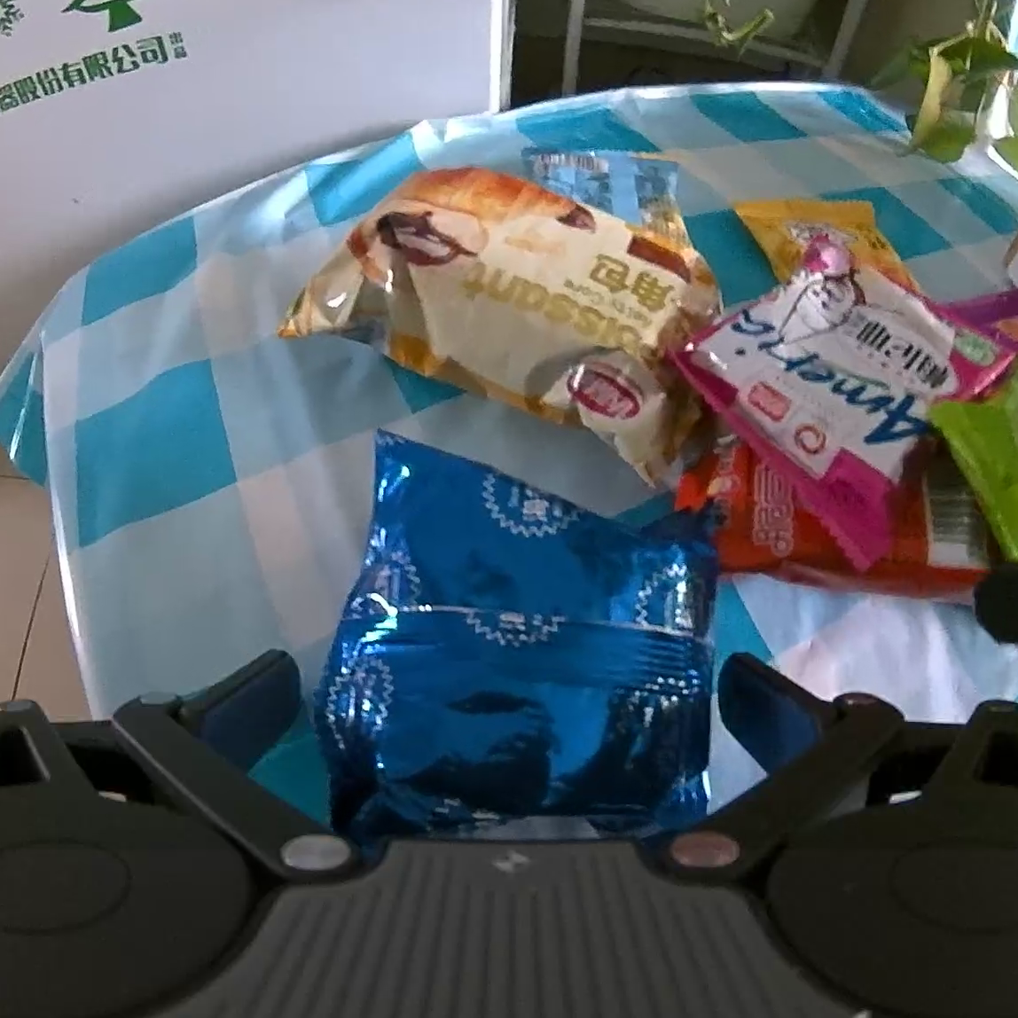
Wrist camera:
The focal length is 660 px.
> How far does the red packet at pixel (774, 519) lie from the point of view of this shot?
5.7 inches
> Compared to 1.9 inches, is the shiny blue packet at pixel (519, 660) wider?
Yes
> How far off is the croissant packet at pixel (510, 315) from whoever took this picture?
6.3 inches
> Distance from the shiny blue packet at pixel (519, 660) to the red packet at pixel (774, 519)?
2.9 inches
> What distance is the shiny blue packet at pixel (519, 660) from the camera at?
4.3 inches
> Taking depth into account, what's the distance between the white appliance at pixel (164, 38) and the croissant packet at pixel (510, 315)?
10.0 inches
